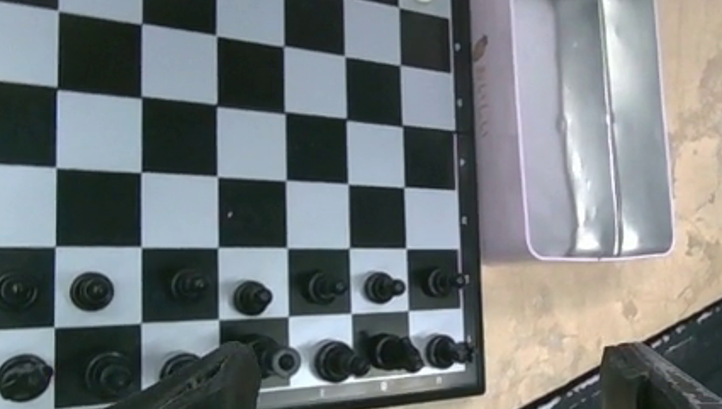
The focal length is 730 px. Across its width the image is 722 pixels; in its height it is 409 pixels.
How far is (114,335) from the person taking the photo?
31.0cm

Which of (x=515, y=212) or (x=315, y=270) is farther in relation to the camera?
(x=515, y=212)

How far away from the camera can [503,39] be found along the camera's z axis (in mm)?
384

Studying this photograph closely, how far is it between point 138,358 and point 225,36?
0.147 metres

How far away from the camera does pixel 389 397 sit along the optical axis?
36.0 centimetres

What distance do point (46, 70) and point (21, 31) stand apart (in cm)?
1.7

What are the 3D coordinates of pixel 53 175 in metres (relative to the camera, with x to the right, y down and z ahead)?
(-0.119, -0.011, 0.311)

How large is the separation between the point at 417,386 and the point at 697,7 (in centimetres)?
36.8

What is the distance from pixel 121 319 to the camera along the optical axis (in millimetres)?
312

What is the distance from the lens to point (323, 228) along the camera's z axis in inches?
14.01

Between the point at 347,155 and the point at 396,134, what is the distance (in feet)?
0.100

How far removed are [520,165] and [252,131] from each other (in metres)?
0.133

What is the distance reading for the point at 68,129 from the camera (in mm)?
315

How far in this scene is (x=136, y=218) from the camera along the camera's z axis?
1.053ft

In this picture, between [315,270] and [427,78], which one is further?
[427,78]

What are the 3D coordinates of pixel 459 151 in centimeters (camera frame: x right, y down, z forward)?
(5.5, -2.8, 39.6)

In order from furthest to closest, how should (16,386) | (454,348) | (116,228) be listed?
(454,348) > (116,228) > (16,386)

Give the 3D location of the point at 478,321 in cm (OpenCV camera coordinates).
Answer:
(6.4, 6.3, 38.7)

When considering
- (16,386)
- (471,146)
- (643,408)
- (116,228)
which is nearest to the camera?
(643,408)

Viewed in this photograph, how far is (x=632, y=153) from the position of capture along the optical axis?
448 millimetres

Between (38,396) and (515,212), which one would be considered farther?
(515,212)

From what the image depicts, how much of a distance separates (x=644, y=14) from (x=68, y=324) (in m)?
0.362

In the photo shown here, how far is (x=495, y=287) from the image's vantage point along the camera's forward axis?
1.360ft
